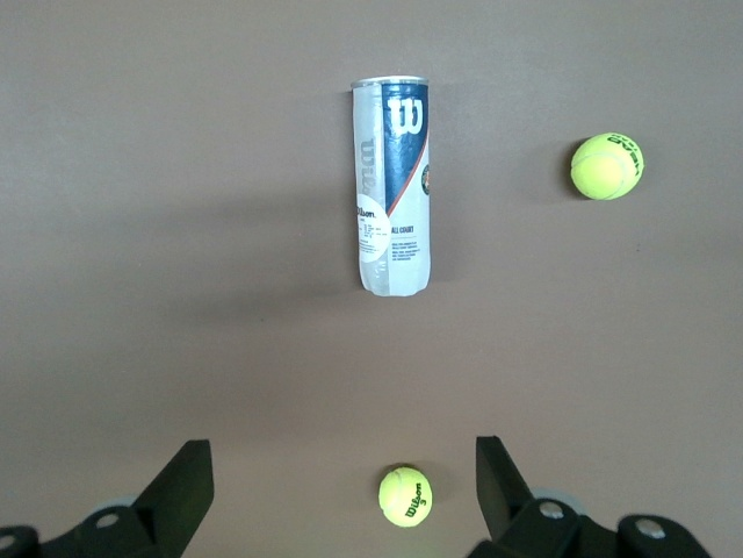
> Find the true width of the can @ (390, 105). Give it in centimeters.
7.1 centimeters.
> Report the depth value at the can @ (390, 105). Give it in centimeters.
40.6 centimeters.
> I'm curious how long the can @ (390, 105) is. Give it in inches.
8.1 inches.
